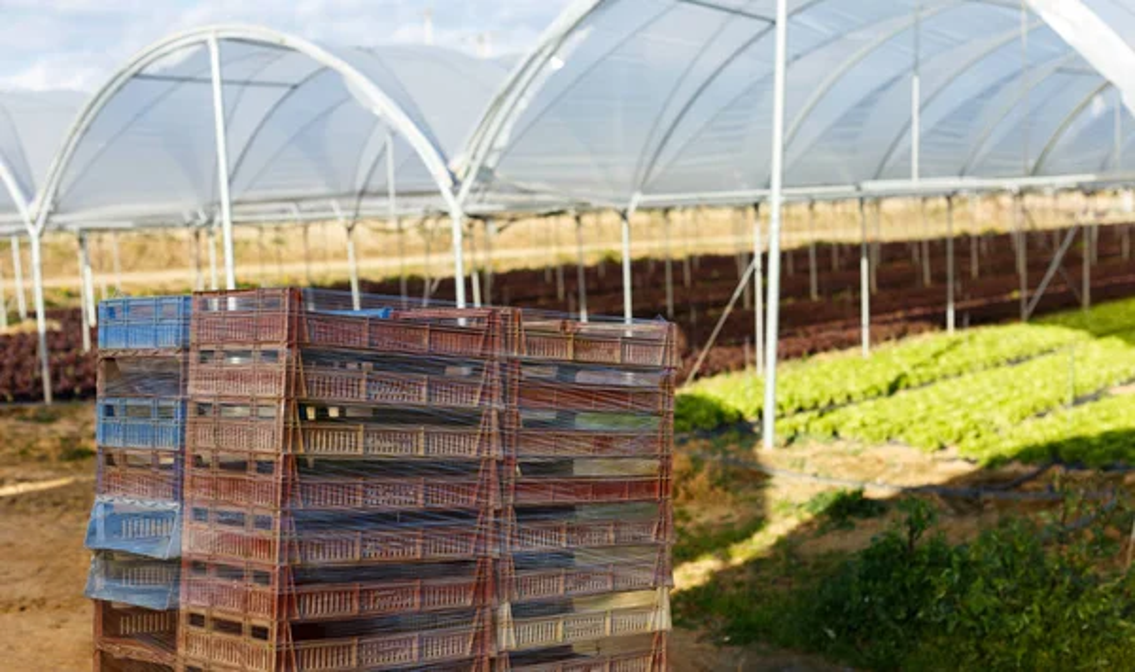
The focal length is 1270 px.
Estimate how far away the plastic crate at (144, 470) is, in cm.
543.8
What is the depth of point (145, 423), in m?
5.426
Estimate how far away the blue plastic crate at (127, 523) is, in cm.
536.3
